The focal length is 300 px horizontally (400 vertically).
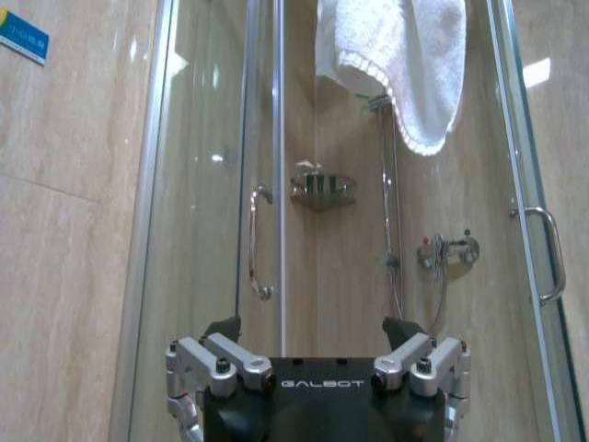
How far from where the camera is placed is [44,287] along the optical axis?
23.65 inches

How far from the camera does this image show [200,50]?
0.907m

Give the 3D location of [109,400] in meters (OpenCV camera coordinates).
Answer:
(-0.413, 0.283, 0.650)

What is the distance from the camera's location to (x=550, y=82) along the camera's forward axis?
986 mm

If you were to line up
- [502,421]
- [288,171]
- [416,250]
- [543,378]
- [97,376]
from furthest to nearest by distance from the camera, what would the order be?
1. [288,171]
2. [416,250]
3. [502,421]
4. [97,376]
5. [543,378]

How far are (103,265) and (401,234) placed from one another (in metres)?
0.968

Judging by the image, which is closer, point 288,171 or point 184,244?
point 184,244

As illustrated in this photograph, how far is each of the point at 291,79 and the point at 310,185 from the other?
15.77 inches

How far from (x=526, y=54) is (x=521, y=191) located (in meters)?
0.625

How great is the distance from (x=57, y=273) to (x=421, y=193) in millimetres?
1116

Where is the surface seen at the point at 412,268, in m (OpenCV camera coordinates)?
(0.422, 0.115, 1.104)

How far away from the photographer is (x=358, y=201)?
1290 millimetres

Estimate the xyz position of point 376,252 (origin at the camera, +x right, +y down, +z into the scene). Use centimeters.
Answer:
(31.4, 7.7, 119.8)

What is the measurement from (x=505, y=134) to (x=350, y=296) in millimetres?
721

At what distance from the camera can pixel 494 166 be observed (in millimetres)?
1023

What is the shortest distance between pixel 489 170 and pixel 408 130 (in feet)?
2.471

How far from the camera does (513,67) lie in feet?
2.270

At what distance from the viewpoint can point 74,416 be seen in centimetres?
60.4

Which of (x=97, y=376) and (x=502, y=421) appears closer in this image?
(x=97, y=376)

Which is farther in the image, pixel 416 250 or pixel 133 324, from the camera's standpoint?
pixel 416 250

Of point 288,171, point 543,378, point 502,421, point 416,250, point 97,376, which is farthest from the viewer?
point 288,171

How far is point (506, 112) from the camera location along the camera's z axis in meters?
0.671

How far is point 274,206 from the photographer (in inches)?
22.36
